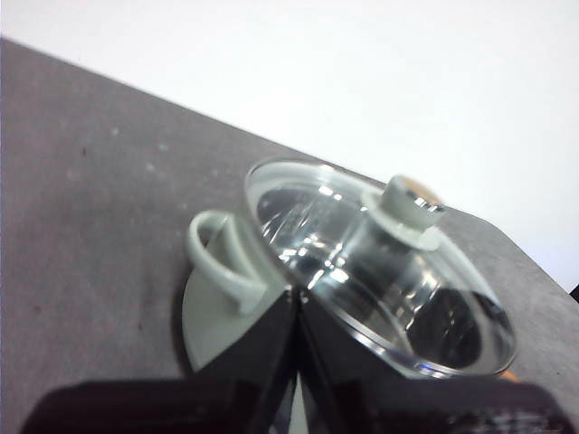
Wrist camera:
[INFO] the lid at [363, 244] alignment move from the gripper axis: Right by 70 mm, down by 104 mm.
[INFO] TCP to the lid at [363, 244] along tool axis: 275 mm.
